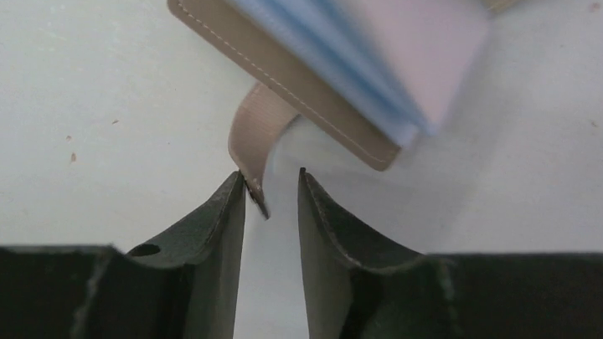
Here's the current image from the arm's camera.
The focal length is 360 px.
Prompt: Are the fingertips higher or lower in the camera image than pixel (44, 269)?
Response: In the camera image, the fingertips appear higher than pixel (44, 269).

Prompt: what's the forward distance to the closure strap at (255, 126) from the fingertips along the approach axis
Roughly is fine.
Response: The closure strap at (255, 126): 2 centimetres.

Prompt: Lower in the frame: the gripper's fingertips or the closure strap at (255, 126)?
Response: The gripper's fingertips are lower in the frame.

